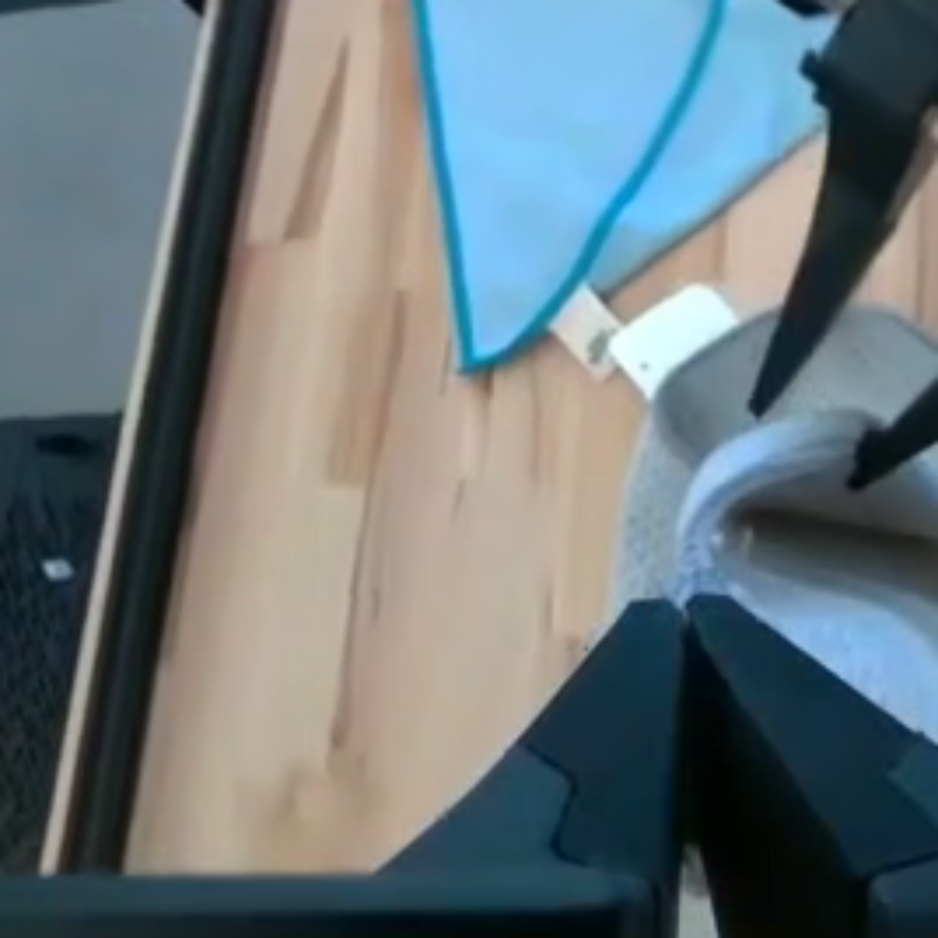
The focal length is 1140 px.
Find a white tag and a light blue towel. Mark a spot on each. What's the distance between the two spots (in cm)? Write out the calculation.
White tag: pixel (656, 341), depth: about 46.4 cm
Light blue towel: pixel (610, 68), depth: about 50.4 cm
Difference across the image: about 12.7 cm
Depth difference = 50.4 - 46.4 = 4.0 cm
Straight-line distance = sqrt(difference across the image^2 + depth difference^2) = sqrt(12.7^2 + 4.0^2) = 13.3 cm
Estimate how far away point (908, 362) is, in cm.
42.4
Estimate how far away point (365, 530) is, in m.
0.494
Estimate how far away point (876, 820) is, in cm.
6.4
